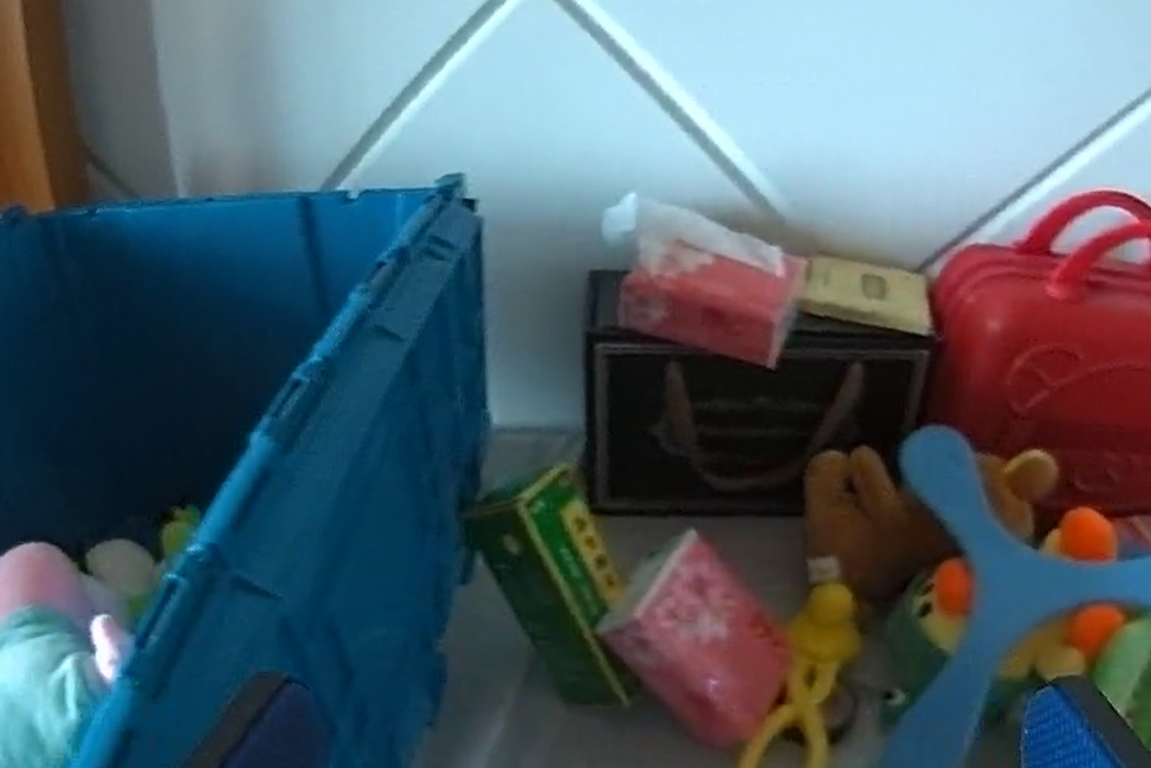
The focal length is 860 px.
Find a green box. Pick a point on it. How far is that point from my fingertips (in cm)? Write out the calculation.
Where the fingertips would meet: at (684, 666), depth ≈ 12.9 cm
Green box: at (550, 578), depth ≈ 52.0 cm
Forward = object depth - fingertip depth = 52.0 - 12.9 = 39.1 cm
Right of the fingertips ≈ -7.9 cm
Down from the fingertips ≈ 5.5 cm
Straight-line distance = √(forward² + right² + down²) = √(39.1² + (-7.9)² + 5.5²) = 40.3 cm
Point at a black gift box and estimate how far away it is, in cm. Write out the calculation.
Pixel: (746, 397)
Opposite edges: (585, 391), (919, 413)
Apparent size = √((919 - 585)² + (413 - 391)²) = 335 px
Physical size ≈ 27.1 cm
Distance = focal length · physical size / apparent size = 860 · 27.1 / 335 = 69.6 cm
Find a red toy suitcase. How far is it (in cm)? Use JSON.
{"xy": [1091, 371], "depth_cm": 61.5}
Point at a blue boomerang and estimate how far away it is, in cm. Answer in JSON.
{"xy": [1023, 608], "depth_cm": 49.2}
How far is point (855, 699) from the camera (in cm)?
56.7
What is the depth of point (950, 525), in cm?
55.8
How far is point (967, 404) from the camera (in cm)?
64.8
